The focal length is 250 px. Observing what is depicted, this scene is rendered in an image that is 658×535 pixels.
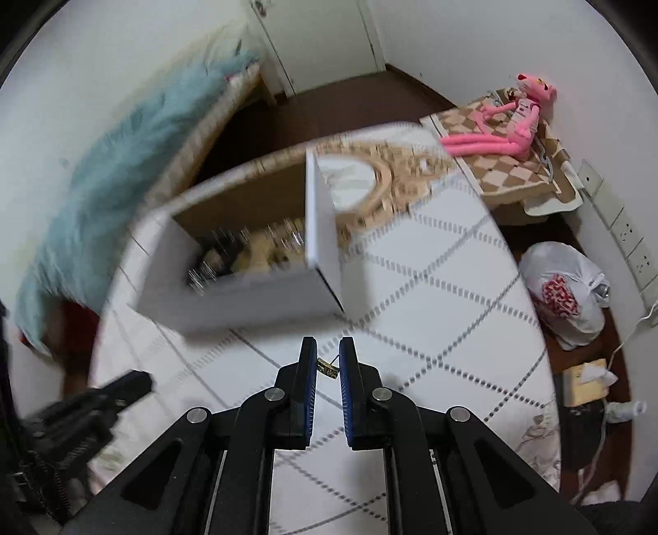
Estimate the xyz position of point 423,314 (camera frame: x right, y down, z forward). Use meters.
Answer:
(0.072, 0.025, 0.179)

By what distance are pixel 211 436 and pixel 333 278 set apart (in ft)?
0.451

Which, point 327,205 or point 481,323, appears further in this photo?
point 327,205

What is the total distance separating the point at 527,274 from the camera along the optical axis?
499 mm

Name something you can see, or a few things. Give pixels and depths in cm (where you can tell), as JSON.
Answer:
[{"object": "small gold earring", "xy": [327, 367], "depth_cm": 12.8}, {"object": "white plastic bag", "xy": [564, 288]}, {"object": "checked cushion", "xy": [514, 173], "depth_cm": 48.1}, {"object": "box", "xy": [247, 296], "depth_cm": 17.0}, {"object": "pink plush toy", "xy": [510, 124], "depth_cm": 48.4}]

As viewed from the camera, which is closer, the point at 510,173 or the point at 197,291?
the point at 197,291

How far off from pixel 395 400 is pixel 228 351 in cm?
18.3

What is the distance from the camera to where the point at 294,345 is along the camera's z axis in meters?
0.198

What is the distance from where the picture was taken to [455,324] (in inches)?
6.59

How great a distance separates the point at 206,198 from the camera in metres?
0.236

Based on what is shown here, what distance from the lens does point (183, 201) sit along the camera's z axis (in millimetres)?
395

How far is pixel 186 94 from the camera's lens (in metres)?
0.727

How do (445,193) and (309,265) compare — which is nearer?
(309,265)

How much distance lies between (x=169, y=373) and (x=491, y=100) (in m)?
1.096

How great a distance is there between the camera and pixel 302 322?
8.14 inches

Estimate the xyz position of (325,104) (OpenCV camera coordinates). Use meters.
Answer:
(-0.016, -1.280, 1.537)

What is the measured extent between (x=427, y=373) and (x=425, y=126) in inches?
33.83

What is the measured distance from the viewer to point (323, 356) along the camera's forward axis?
187mm
